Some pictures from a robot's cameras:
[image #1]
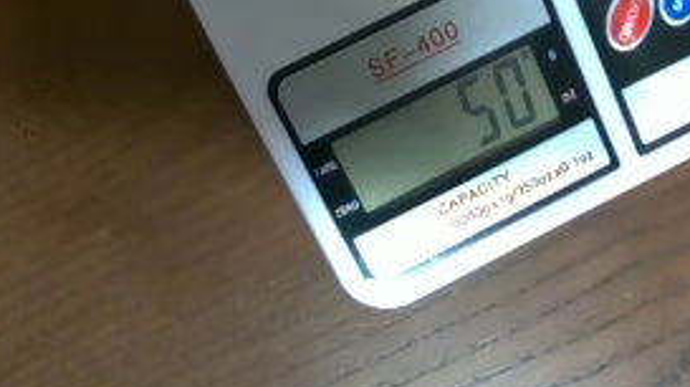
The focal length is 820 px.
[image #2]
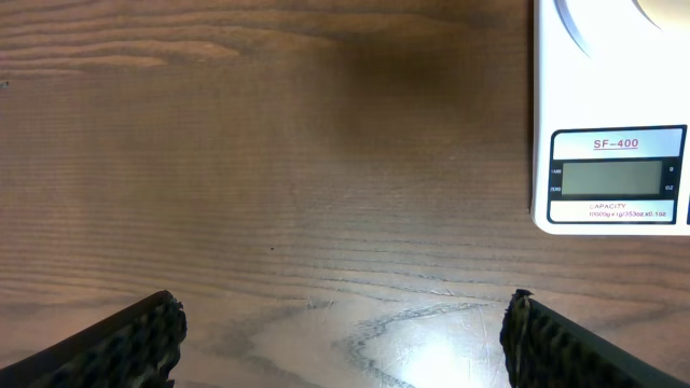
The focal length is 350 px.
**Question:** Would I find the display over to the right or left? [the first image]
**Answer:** right

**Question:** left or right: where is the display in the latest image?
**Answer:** right

